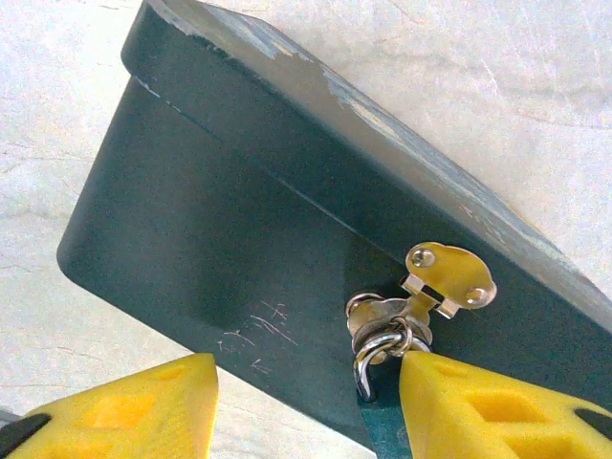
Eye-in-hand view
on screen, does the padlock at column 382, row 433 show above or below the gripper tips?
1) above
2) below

2) below

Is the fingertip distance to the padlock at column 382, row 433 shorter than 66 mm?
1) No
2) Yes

2) Yes

